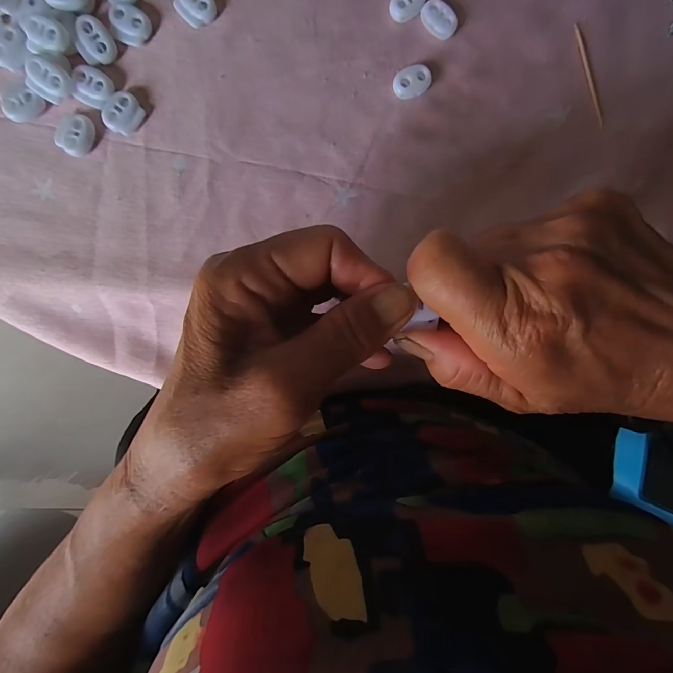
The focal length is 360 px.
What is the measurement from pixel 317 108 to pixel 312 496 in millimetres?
217

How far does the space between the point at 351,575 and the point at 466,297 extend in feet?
0.367

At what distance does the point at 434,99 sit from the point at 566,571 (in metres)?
0.243

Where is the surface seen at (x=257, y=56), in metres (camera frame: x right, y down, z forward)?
(-0.046, -0.160, 0.208)

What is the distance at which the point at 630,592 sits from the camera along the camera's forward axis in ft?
0.447

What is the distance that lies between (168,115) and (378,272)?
0.547 ft

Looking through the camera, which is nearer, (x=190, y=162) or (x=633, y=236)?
(x=633, y=236)

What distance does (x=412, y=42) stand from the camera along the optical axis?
21.2 centimetres

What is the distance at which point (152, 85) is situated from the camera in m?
0.207

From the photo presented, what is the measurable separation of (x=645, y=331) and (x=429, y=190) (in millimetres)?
136

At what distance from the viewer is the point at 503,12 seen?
21.3cm

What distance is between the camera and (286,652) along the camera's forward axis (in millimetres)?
121

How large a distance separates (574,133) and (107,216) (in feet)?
0.927

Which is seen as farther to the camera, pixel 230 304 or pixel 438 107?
pixel 438 107

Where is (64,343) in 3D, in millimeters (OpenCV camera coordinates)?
(-176, 5, 233)

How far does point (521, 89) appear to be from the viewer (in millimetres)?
215

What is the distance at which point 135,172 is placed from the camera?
0.210 meters

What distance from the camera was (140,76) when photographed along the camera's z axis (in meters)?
0.206

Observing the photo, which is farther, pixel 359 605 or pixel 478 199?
pixel 478 199

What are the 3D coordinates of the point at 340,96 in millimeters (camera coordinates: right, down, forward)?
(3, -140, 212)

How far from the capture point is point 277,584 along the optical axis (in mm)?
139
